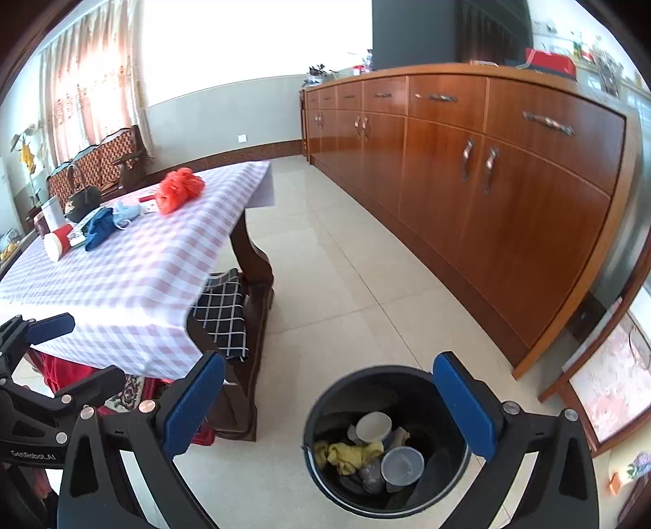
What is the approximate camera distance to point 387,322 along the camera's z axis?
75.8cm

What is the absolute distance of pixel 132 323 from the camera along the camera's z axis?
18.6cm

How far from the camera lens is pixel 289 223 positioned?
1.278m

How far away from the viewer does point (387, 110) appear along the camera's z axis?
2.830 feet

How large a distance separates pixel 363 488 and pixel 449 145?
3.062 ft

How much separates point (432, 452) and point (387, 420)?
4.65 inches

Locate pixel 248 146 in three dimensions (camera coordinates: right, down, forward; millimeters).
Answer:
(-884, -1486, 2374)

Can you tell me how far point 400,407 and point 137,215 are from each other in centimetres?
64.2

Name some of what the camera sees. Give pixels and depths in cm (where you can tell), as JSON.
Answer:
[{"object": "dark checked cushion", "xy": [223, 313], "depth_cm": 63.2}, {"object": "wooden chair", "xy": [602, 366]}, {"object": "black trash bin", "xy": [321, 411], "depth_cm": 32.5}]

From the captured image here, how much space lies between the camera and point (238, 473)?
41.3cm

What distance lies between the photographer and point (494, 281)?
610mm

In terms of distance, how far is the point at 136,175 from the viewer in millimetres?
1807

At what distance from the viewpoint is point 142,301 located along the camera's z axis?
0.191m

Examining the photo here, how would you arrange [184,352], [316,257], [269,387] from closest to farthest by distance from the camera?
[184,352], [269,387], [316,257]

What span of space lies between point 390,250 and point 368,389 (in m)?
0.755

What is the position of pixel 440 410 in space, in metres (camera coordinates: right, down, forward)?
(0.186, 0.214, 0.344)

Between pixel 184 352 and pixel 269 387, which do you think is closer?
pixel 184 352

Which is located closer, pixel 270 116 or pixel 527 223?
pixel 527 223
